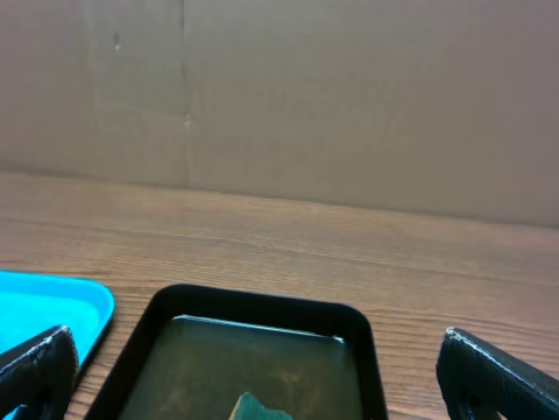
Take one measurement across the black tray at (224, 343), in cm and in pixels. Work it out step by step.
Physical size ≈ 19.0 cm
Edge pixels: (122, 352), (374, 352)
Size in the image = 374 - 122 = 252 px
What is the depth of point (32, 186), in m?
0.626
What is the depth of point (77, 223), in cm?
52.1
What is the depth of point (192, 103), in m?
0.585
